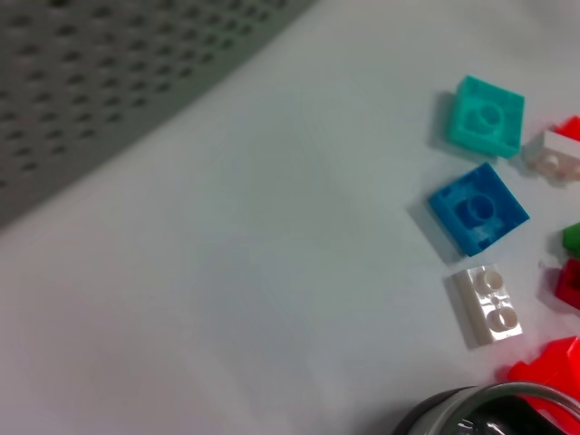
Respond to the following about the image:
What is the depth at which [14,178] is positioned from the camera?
17.5cm

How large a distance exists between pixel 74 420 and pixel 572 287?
210mm

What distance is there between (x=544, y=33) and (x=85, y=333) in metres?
0.278

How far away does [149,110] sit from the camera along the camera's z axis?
20.1 cm

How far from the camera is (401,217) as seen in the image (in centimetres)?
24.6

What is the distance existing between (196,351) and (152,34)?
0.112m

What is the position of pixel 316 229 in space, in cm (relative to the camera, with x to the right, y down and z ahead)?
(1.4, 0.4, 23.5)

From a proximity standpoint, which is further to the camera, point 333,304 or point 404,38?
point 404,38

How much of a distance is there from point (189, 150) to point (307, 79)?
68mm

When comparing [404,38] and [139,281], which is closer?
[139,281]

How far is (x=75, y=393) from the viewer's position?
7.61 inches

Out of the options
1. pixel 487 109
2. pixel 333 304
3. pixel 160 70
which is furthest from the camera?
pixel 487 109

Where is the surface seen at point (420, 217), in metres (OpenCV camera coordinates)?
(0.061, -0.002, 0.248)

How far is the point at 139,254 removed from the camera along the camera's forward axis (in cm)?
21.4

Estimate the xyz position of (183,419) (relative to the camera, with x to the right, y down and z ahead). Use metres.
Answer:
(-0.036, 0.071, 0.198)

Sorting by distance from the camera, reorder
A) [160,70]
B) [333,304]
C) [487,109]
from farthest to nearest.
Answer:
[487,109] → [333,304] → [160,70]

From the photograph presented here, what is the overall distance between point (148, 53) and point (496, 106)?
172 mm

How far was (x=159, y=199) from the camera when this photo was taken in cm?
22.3

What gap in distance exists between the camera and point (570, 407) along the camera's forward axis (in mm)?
209

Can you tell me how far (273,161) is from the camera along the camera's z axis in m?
0.241

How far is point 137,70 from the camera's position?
17.3cm

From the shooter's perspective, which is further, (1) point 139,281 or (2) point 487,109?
(2) point 487,109

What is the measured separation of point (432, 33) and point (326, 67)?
0.213ft
